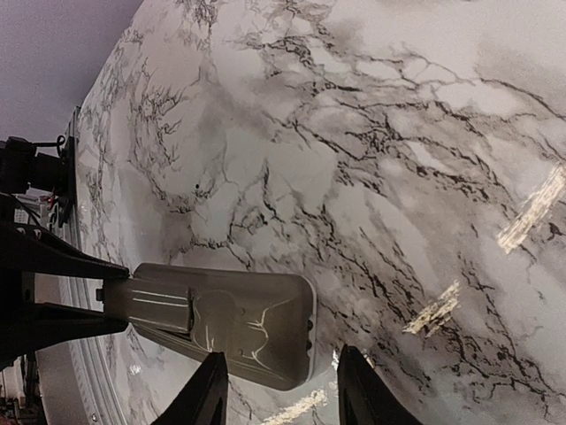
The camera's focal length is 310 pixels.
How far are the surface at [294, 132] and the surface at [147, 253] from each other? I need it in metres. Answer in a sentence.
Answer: The distance from the surface at [294, 132] to the surface at [147, 253] is 0.145 metres.
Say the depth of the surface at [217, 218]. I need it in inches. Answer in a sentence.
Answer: The distance between the lens and the surface at [217, 218] is 6.7 inches.
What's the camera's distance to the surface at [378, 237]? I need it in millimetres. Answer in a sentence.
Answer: The distance from the camera to the surface at [378, 237] is 112 millimetres.
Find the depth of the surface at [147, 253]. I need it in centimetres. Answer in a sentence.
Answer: In camera coordinates, the surface at [147, 253] has a depth of 21.5 centimetres.
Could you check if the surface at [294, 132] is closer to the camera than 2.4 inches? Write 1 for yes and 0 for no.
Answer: 0
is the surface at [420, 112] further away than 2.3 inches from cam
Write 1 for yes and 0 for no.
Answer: 1
